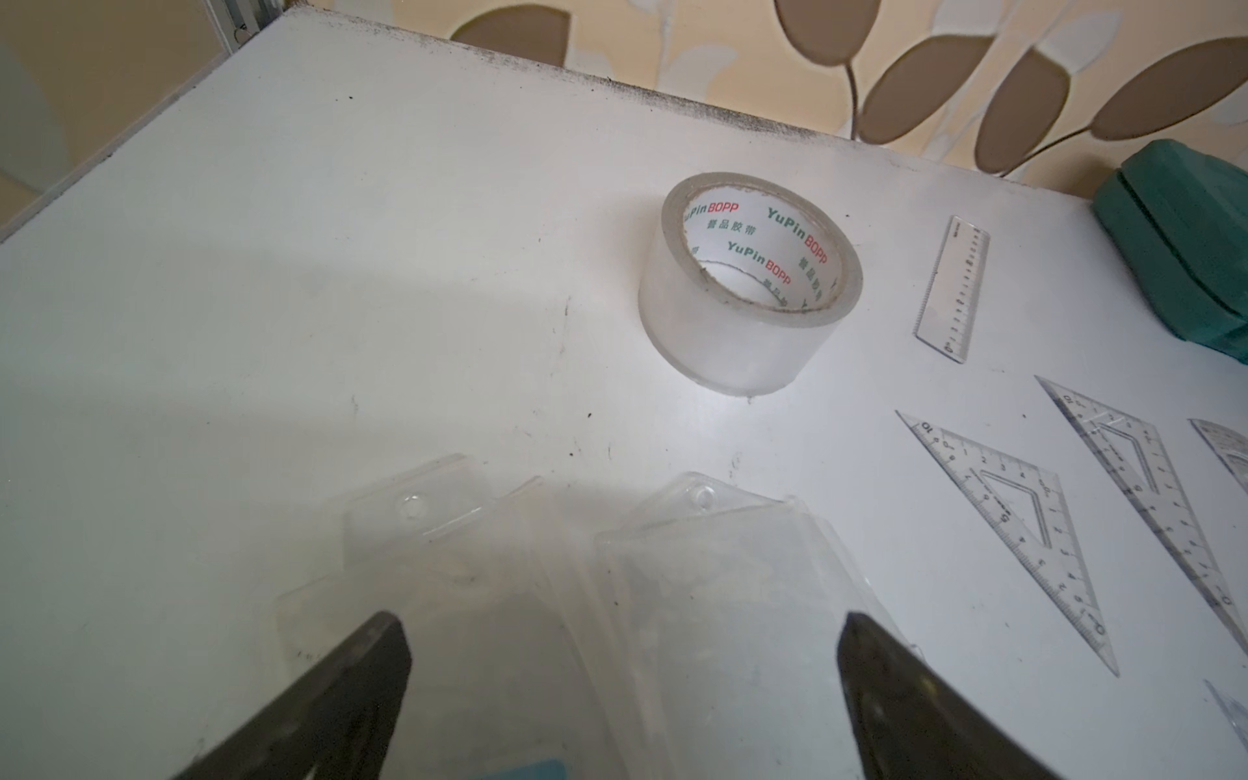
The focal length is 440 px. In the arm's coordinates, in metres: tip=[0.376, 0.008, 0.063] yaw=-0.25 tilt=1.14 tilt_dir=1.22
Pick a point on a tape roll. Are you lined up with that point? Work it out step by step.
Tape roll: at (751, 280)
Spot straight below the gripper: (587, 670)
Offset right in the picture ≈ 0.086 m
Offset up in the picture ≈ 0.184 m
Picture right, in the arm's axes = (cos(yaw), sin(yaw)) = (cos(-0.25), sin(-0.25)) = (0.969, -0.247)
Picture up, in the arm's axes = (-sin(yaw), cos(yaw)) = (0.247, 0.969)
Move = offset right × picture right + offset up × picture up = 0.086 × (0.969, -0.247) + 0.184 × (0.247, 0.969) = (0.129, 0.157) m
Target = tip + move = (0.376, 0.008) + (0.129, 0.157) = (0.505, 0.165) m
Length of the move = √(0.129² + 0.157²) = 0.203 m
Lined up (within 0.02 m)? 0.203 ≥ 0.02, so no
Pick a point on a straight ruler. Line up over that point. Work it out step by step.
Straight ruler: at (946, 315)
Spot straight below the gripper: (587, 670)
Offset right in the picture ≈ 0.217 m
Offset up in the picture ≈ 0.182 m
Picture right, in the arm's axes = (cos(yaw), sin(yaw)) = (cos(-0.25), sin(-0.25)) = (0.969, -0.247)
Picture up, in the arm's axes = (-sin(yaw), cos(yaw)) = (0.247, 0.969)
Move = offset right × picture right + offset up × picture up = 0.217 × (0.969, -0.247) + 0.182 × (0.247, 0.969) = (0.255, 0.123) m
Target = tip + move = (0.376, 0.008) + (0.255, 0.123) = (0.631, 0.131) m
Length of the move = √(0.255² + 0.123²) = 0.283 m
Already lined up (within 0.02 m)? 0.283 ≥ 0.02, so no
